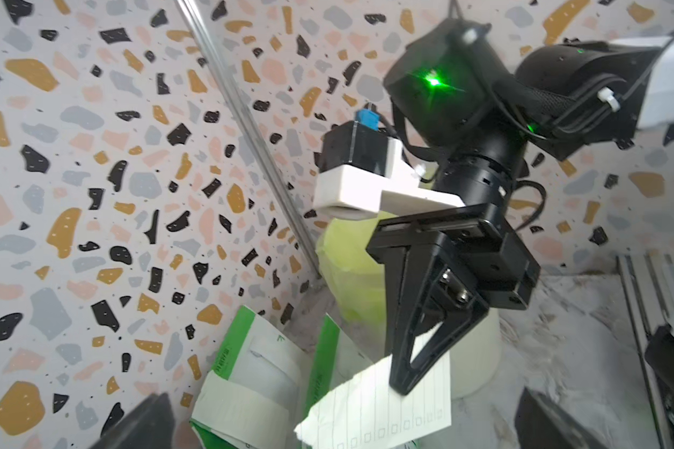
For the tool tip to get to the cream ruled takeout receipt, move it 11 millimetres to the right, 107 millimetres down and 72 millimetres forward.
